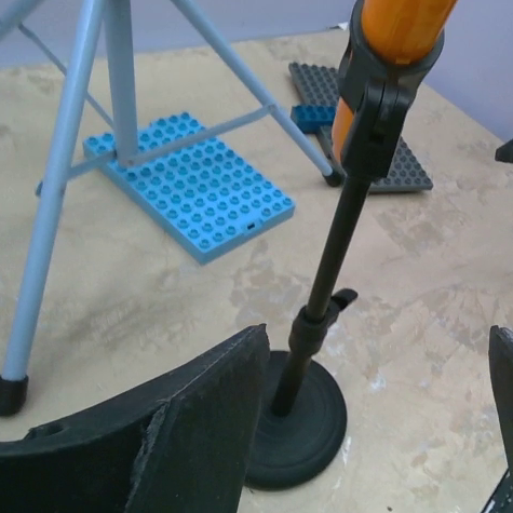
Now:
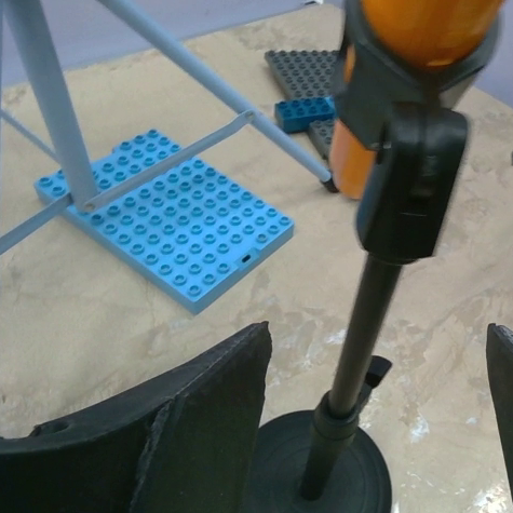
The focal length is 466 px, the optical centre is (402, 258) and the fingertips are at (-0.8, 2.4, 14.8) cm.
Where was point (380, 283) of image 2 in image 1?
[352, 201]
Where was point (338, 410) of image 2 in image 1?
[312, 316]
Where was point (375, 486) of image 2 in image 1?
[333, 418]
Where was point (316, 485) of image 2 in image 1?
[286, 399]
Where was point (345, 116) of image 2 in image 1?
[344, 92]
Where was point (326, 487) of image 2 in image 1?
[293, 408]
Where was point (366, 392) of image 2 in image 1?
[334, 310]
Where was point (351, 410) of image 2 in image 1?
[322, 318]
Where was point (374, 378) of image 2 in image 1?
[341, 300]
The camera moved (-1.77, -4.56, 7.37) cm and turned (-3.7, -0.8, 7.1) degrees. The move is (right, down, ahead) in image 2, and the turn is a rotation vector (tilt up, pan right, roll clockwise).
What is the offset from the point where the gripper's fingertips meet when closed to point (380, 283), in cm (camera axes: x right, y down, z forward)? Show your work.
Match in image 1: (352, 201)
Lens distortion: small
Corrected for the turn = (352, 201) rotated by (3.7, 0.8, -7.1) degrees = (350, 177)
Disparity in y = 177 − 283 = -106 px
Pixels from centre = 177 − 258 = -81 px
Depth = (focal length × move down − pixels from centre × move ahead) / disparity = (466 × (-4.56) − (-81) × 7.37) / (-106) = (-2124.96 − (-596.97)) / (-106) = -1527.99 / (-106) = 14.4 cm
Right of the camera = (x − centre x) × depth / focal length = (380 − 402) × 14.4 / 466 = -0.7 cm
Down from the camera = (y − centre y) × depth / focal length = (283 − 258) × 14.4 / 466 = 0.8 cm
From the fingertips = (right, down, depth) − fingertips = (-0.7, 0.8, 14.4) − (-0.8, 2.4, 14.8) = (0.1, -1.6, -0.4) cm
If I closed now, would that point be between the fingertips? maybe
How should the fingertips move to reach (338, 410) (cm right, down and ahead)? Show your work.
Match in image 1: (312, 316)
Lens distortion: small
Corrected for the turn = (312, 316) rotated by (3.7, 0.8, -7.1) degrees = (325, 296)
Disparity in y = 296 − 410 = -114 px
Pixels from centre = 296 − 258 = 38 px
Depth = (focal length × move down − pixels from centre × move ahead) / disparity = (466 × (-4.56) − 38 × 7.37) / (-114) = (-2124.96 − 280.06) / (-114) = -2405.02 / (-114) = 21.1 cm
Right of the camera = (x − centre x) × depth / focal length = (338 − 402) × 21.1 / 466 = -2.9 cm
Down from the camera = (y − centre y) × depth / focal length = (410 − 258) × 21.1 / 466 = 6.9 cm
From the fingertips = (right, down, depth) − fingertips = (-2.9, 6.9, 21.1) − (-0.8, 2.4, 14.8) = (-2.1, 4.5, 6.3) cm
If I closed now, would that point be between the fingertips? no
